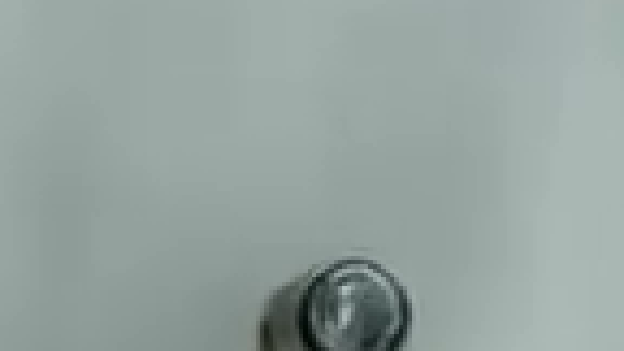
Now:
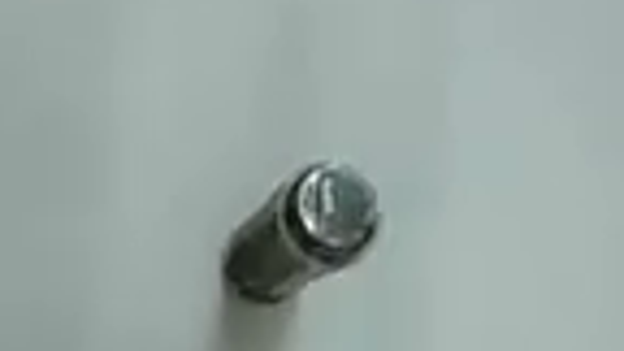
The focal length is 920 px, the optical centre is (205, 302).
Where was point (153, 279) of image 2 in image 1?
[201, 332]
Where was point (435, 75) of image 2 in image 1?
[524, 126]
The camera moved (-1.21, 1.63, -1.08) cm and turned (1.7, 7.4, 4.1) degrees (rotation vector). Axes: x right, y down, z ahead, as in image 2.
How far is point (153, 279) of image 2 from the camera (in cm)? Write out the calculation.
Same point in image 1: (201, 332)
Lens distortion: small
With the camera's turn undone = (201, 332) rotated by (-1.7, -7.4, -4.1) degrees = (85, 364)
Shift in y = 364 - 279 = 85 px
Pixels from centre = 364 - 302 = 62 px
Depth = (focal length · move down - pixels from centre · move ahead) / shift = (920 · 1.63 - 62 · (-1.08)) / 85 = (1499.6 - (-66.96)) / 85 = 1566.56 / 85 = 18.4 cm
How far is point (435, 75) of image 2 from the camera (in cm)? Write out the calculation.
Same point in image 1: (524, 126)
Lens distortion: too large to triangulate
Estimated depth ≈ 19.5 cm
